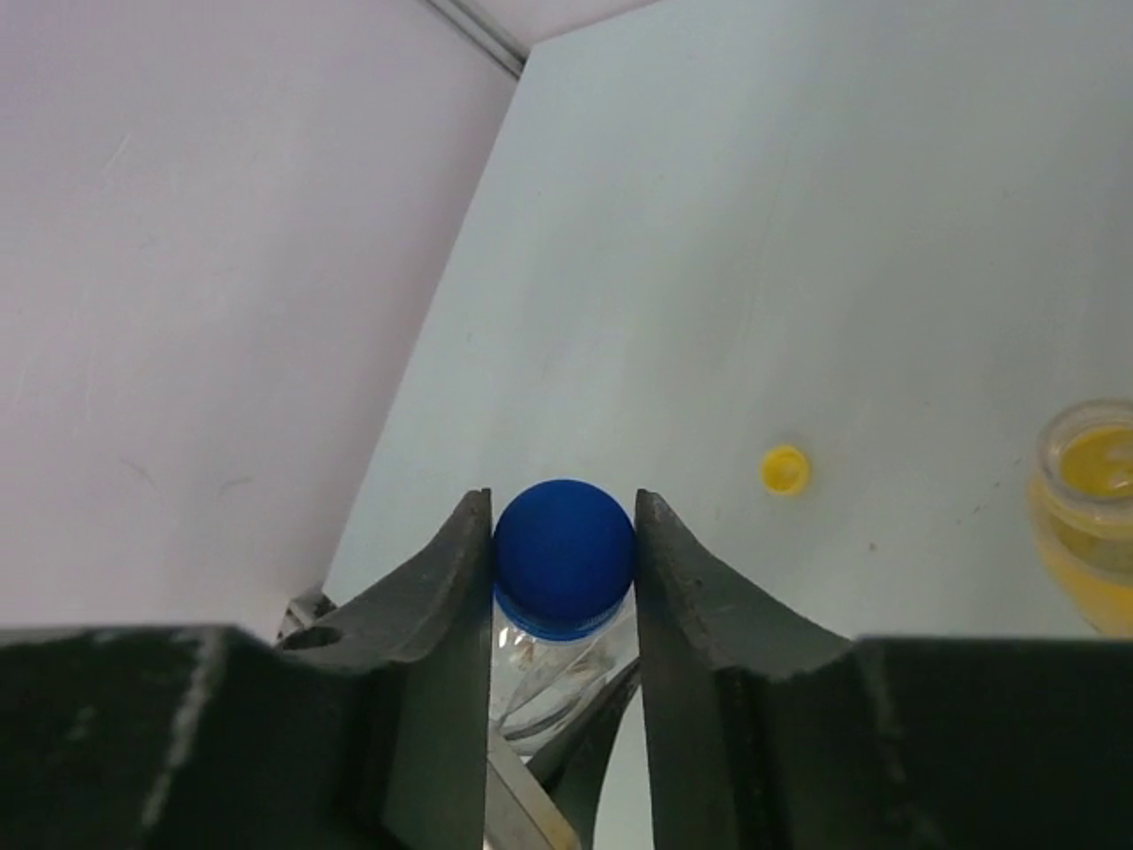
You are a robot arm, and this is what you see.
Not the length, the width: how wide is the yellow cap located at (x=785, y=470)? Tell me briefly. roughly 30 mm
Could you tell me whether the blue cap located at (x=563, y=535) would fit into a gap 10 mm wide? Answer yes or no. no
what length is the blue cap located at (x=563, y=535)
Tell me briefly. Maybe 29 mm.
